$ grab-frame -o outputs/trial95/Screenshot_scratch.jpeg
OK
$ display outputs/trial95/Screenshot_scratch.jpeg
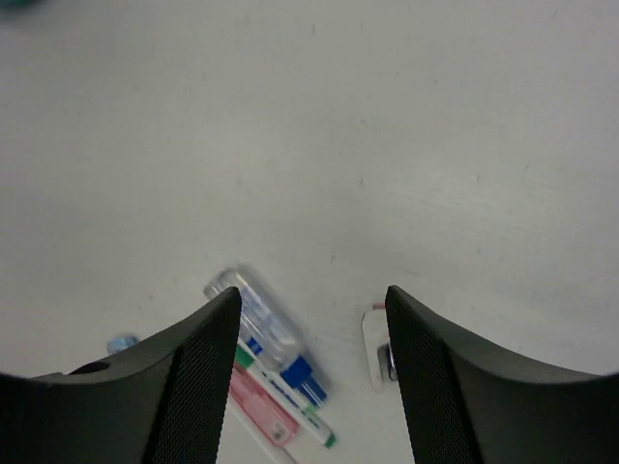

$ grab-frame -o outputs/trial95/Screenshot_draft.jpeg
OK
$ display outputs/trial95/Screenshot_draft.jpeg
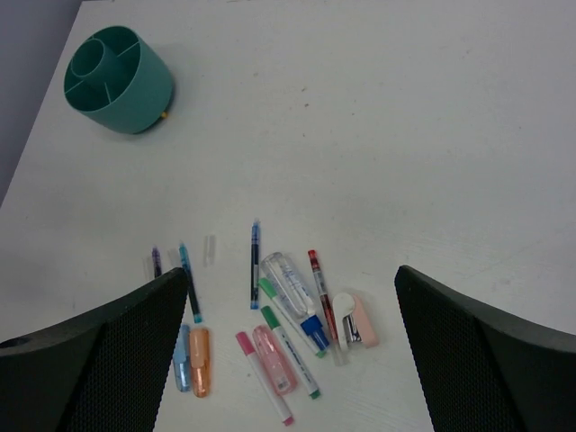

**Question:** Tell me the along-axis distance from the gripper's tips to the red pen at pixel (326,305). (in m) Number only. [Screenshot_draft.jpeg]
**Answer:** 0.114

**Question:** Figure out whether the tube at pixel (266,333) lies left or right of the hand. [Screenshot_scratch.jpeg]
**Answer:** left

